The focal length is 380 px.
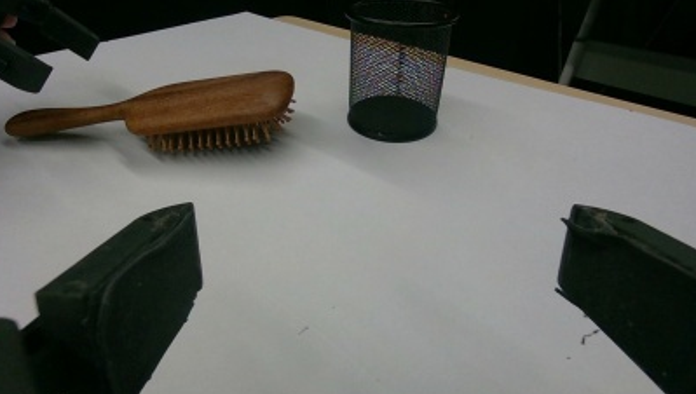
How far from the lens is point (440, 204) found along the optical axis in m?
0.262

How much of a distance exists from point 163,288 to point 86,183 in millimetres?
259

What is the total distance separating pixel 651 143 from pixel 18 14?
53.2 cm

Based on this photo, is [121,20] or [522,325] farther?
[121,20]

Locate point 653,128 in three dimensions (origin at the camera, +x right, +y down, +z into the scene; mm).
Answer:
(284, -64, 352)

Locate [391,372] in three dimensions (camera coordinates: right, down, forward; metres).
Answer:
(0.020, 0.079, 0.171)

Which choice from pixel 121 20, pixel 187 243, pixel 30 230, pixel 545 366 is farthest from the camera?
pixel 121 20

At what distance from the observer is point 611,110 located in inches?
14.95

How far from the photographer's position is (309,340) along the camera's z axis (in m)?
0.182

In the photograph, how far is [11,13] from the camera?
28.7cm

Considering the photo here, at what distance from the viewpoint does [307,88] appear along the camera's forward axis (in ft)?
1.365

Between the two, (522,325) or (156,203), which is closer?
(522,325)

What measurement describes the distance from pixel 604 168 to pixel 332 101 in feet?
0.813

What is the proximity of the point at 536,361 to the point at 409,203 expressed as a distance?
0.122 meters

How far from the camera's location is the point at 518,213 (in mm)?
256

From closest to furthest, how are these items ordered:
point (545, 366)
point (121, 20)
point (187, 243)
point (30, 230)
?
point (187, 243) → point (545, 366) → point (30, 230) → point (121, 20)

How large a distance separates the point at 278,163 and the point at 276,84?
6.0 cm

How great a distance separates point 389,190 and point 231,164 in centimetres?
12.6

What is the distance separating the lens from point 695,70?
1283mm

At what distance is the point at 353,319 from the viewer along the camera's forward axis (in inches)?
7.54

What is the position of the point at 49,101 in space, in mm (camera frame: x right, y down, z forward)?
(-302, -96, 377)

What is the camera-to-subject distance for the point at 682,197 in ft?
0.890

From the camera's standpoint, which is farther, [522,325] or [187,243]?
[522,325]
